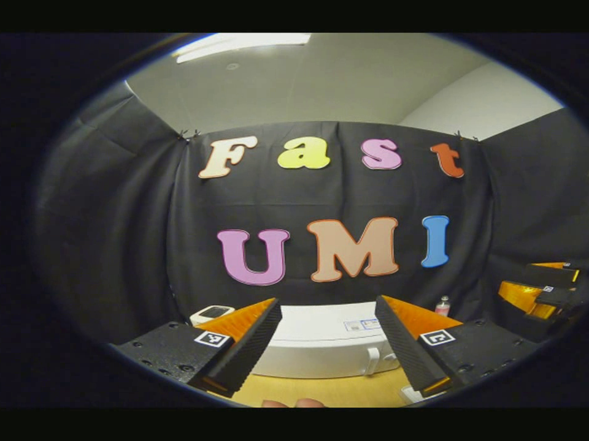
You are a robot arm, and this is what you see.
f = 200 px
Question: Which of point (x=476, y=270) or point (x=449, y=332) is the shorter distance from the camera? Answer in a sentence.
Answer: Of point (x=476, y=270) and point (x=449, y=332), nearest the camera position is point (x=449, y=332).

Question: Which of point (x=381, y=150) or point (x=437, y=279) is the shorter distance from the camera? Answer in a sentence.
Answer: Of point (x=381, y=150) and point (x=437, y=279), nearest the camera position is point (x=437, y=279).

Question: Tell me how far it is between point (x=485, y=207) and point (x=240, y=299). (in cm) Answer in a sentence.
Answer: A string stretched from point (x=485, y=207) to point (x=240, y=299) would measure 111.5 centimetres.

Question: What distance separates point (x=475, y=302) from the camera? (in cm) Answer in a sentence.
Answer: The camera is separated from point (x=475, y=302) by 50.0 centimetres.

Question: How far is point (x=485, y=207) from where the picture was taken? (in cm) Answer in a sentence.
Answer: From the lens, point (x=485, y=207) is about 51.4 centimetres away.

